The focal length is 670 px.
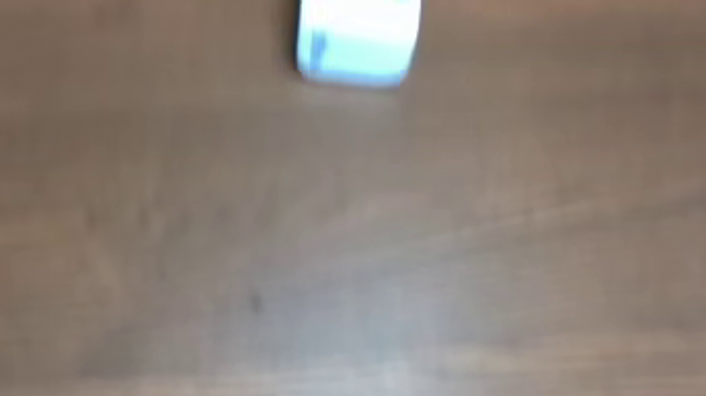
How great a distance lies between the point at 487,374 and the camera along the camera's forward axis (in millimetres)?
451

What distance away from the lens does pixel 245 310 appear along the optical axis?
0.448m

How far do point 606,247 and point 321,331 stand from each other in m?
0.231

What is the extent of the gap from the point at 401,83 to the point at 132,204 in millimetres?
236

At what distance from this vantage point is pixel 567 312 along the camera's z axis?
18.96 inches

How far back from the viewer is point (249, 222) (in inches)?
18.88

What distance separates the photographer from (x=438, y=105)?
0.553 meters

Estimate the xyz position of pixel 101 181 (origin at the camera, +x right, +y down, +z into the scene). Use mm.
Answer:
(-181, -12, 478)

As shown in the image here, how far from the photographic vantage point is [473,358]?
1.493 feet

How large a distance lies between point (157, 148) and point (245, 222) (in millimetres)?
89

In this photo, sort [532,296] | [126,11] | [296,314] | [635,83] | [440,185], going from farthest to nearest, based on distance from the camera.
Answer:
1. [635,83]
2. [126,11]
3. [440,185]
4. [532,296]
5. [296,314]

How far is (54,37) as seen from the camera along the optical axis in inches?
20.92

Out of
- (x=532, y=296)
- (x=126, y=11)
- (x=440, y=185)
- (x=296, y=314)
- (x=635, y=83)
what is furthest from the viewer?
(x=635, y=83)

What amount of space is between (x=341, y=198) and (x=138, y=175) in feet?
0.491

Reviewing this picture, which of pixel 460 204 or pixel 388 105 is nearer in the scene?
pixel 460 204

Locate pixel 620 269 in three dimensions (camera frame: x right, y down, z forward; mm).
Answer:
(202, 55, 505)

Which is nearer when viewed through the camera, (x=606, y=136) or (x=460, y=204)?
(x=460, y=204)

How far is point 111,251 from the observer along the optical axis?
0.454m

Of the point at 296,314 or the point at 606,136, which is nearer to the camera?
the point at 296,314

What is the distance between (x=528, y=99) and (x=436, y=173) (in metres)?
0.115

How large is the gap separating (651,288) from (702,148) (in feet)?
0.484

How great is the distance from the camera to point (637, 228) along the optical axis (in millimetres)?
525

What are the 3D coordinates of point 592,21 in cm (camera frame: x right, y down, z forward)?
(21.8, -16.0, 62.3)
